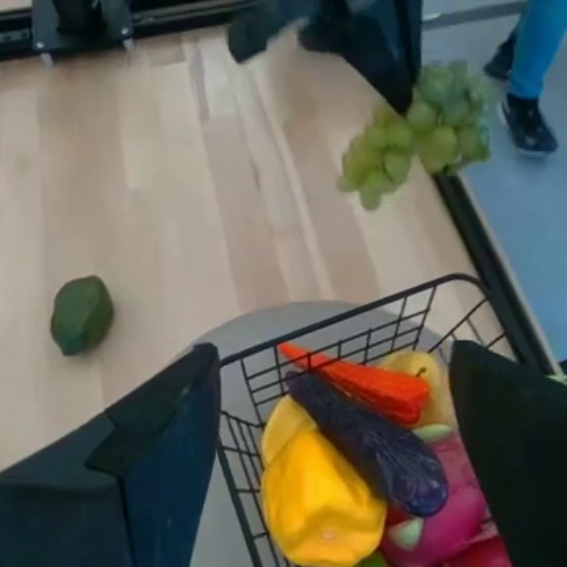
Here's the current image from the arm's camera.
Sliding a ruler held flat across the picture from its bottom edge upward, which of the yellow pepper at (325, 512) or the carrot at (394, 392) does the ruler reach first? The yellow pepper
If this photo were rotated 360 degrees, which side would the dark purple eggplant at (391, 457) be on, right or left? Right
